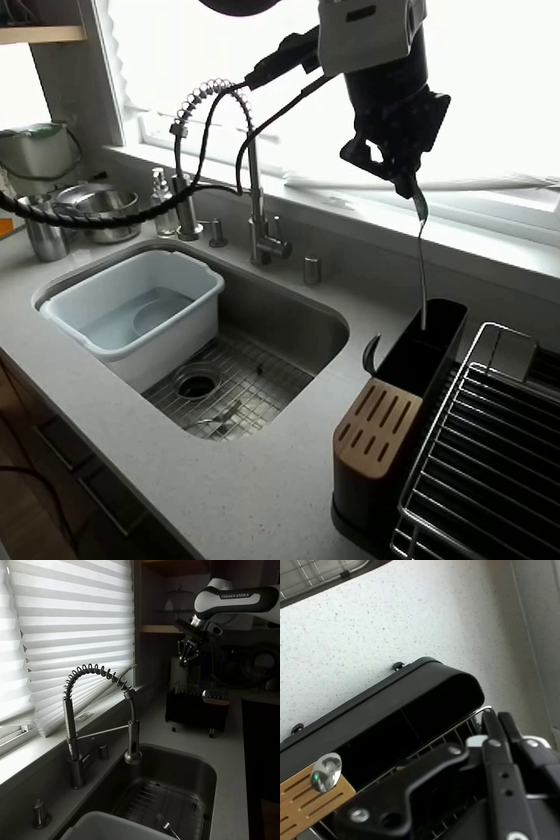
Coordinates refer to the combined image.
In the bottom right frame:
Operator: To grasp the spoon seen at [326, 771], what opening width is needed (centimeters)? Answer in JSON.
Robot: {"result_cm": 2.9}
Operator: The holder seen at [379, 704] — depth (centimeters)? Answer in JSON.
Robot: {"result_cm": 37.0}
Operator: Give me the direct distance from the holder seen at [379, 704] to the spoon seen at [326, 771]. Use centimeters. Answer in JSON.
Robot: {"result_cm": 11.2}
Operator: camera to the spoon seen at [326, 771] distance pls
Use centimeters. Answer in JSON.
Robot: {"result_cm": 28.7}
